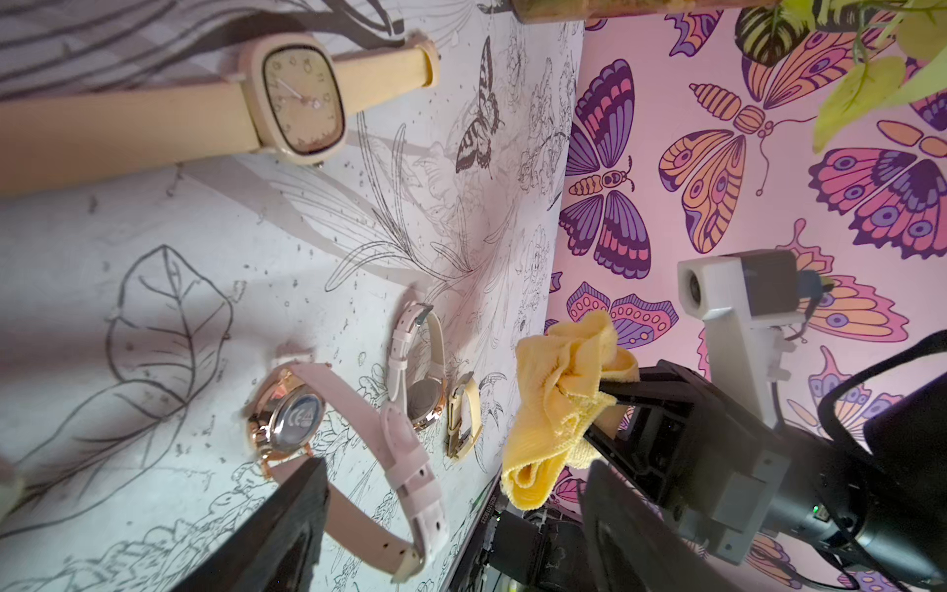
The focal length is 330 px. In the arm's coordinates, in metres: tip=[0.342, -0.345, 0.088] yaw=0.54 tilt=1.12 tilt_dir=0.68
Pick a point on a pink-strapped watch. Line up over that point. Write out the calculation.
Pink-strapped watch: pixel (292, 418)
Where the gripper would land: (422, 462)
Error right in the image ≈ -0.001 m
Error up in the image ≈ -0.004 m
Image right, in the arm's axes = (cos(yaw), sin(yaw)) = (cos(0.54), sin(0.54)) = (0.858, 0.514)
Image up, in the arm's axes = (-sin(yaw), cos(yaw)) = (-0.514, 0.858)
Move = error right × image right + error up × image up = -0.001 × (0.858, 0.514) + (-0.004) × (-0.514, 0.858) = (0.001, -0.004) m
New position = tip + move = (0.342, -0.345) + (0.001, -0.004) = (0.343, -0.349) m
Distance to move = √(0.001² + (-0.004)²) = 0.004 m
Lined up before moving (within 0.02 m)? 0.004 < 0.02, so yes
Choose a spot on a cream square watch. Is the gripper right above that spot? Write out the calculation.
Cream square watch: pixel (302, 96)
Where the gripper would land: (422, 462)
Error right in the image ≈ 0.020 m (measured parallel to the ground, though from here the point appears left of the landing spot)
Error up in the image ≈ 0.099 m
Image right, in the arm's axes = (cos(yaw), sin(yaw)) = (cos(0.54), sin(0.54)) = (0.858, 0.514)
Image up, in the arm's axes = (-sin(yaw), cos(yaw)) = (-0.514, 0.858)
Move = error right × image right + error up × image up = 0.020 × (0.858, 0.514) + 0.099 × (-0.514, 0.858) = (-0.034, 0.095) m
New position = tip + move = (0.342, -0.345) + (-0.034, 0.095) = (0.308, -0.250) m
Distance to move = √((-0.034)² + 0.095²) = 0.101 m
Lined up (within 0.02 m)? 0.101 ≥ 0.02, so no
